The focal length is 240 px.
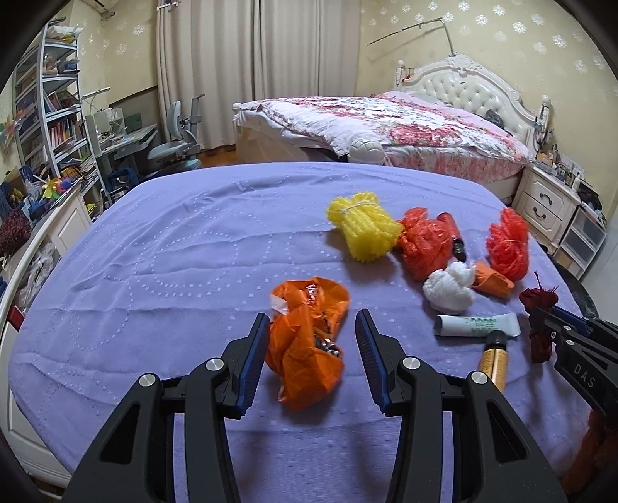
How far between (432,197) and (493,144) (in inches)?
45.34

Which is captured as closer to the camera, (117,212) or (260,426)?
(260,426)

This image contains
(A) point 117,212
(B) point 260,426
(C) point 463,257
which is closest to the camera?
(B) point 260,426

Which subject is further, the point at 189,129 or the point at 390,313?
the point at 189,129

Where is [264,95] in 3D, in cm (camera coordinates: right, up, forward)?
(-55.4, 188.7, 220.5)

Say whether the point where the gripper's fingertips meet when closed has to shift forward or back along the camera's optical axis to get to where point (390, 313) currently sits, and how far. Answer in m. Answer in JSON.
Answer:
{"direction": "forward", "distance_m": 0.046}

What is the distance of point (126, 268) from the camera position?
0.689 ft

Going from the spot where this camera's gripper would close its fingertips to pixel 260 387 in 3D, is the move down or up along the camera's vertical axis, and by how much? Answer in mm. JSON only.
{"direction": "down", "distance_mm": 47}

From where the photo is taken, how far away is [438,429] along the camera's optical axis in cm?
4.5

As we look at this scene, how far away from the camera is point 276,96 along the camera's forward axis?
7.522 ft

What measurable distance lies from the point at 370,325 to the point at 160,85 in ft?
9.459

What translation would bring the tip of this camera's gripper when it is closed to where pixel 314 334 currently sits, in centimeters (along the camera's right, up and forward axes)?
(0.1, -0.4, -1.1)

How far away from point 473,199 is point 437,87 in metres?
2.502

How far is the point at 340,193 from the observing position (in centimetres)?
32.2

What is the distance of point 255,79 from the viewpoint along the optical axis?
2.029m

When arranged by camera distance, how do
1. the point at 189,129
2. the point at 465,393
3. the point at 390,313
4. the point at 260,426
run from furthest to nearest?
1. the point at 189,129
2. the point at 390,313
3. the point at 260,426
4. the point at 465,393

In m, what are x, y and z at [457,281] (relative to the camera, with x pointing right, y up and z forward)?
(0.110, -0.016, 0.155)

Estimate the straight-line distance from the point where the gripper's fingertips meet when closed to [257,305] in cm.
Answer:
6.8

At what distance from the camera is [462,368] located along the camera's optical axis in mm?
136

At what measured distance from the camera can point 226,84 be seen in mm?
1966

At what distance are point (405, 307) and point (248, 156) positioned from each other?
6.423 feet

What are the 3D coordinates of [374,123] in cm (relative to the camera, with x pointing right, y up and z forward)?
(20.2, 44.4, 66.4)

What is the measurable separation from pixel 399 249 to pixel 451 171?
2.594ft

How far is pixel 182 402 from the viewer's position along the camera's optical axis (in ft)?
0.198

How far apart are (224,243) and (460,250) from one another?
0.248 m

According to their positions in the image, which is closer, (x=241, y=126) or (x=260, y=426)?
(x=260, y=426)

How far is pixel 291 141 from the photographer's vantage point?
82.9 cm
